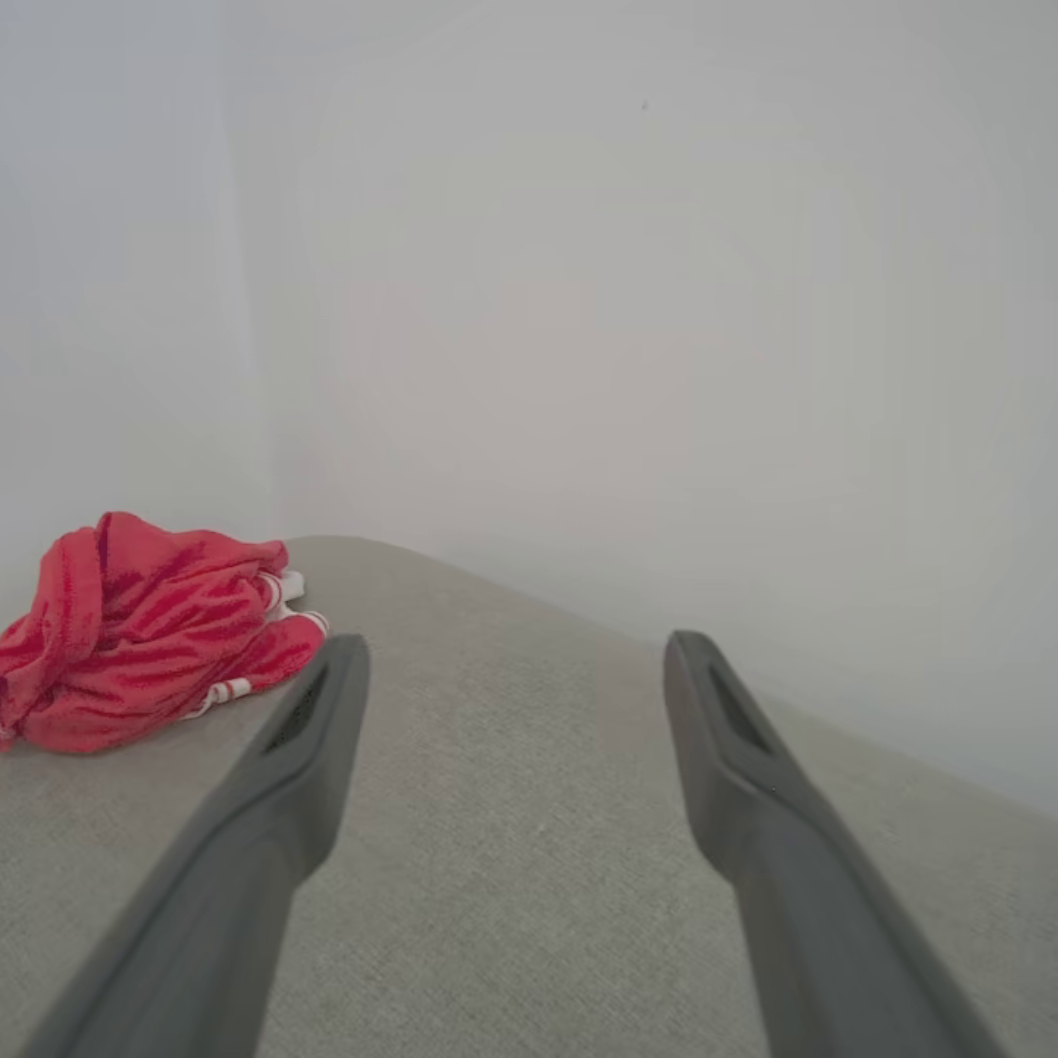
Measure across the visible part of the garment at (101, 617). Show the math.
Physical size: about 11.0 cm
Edge pixels: (69, 533), (146, 735)
Size in pixels = sqrt((146 - 69)^2 + (735 - 533)^2) = 216 px
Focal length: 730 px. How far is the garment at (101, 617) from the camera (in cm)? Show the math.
Distance = focal length * physical size / size in pixels = 730 * 11.0 / 216 = 37.2 cm
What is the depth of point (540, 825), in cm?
32.9
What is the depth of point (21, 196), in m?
0.760
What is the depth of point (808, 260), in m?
0.480
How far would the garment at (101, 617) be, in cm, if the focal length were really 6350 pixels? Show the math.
Distance = focal length * physical size / size in pixels = 6350 * 11.0 / 216 = 323.4 cm
